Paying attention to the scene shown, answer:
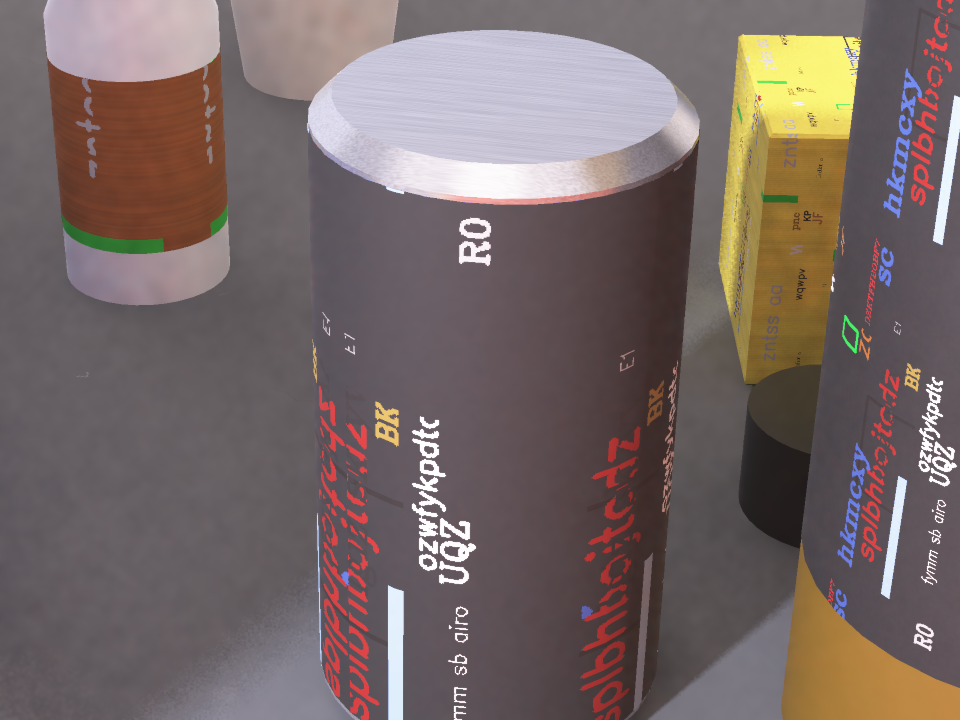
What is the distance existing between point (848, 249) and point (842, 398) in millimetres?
26

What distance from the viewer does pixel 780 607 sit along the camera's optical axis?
0.42 m

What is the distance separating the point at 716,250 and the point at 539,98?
0.755 feet

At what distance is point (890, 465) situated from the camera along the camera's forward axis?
0.33 m

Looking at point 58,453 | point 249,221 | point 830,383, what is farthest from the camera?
point 249,221

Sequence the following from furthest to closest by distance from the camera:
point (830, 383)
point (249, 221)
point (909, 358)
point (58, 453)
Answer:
1. point (249, 221)
2. point (58, 453)
3. point (830, 383)
4. point (909, 358)

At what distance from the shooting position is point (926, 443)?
0.32m

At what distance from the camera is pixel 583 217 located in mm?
318

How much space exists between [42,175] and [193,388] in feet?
0.44

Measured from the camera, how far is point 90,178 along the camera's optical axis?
0.51m

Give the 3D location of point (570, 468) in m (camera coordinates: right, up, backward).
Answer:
(0.015, -0.018, -0.341)

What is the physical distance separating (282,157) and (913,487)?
12.64 inches

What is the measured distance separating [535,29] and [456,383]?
0.39 metres

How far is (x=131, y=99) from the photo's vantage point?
1.636 ft

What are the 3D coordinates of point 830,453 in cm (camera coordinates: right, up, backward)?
(6.0, -1.6, -34.7)

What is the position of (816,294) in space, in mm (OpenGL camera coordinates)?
(80, 16, -485)

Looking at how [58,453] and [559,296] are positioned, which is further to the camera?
[58,453]

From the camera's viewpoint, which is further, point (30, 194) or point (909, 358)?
point (30, 194)

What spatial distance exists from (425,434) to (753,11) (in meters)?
0.42

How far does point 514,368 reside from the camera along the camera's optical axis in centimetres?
32.9

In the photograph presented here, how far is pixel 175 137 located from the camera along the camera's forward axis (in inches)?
19.98

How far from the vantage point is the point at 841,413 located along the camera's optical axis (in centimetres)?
34.0

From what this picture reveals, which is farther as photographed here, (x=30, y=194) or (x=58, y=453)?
(x=30, y=194)
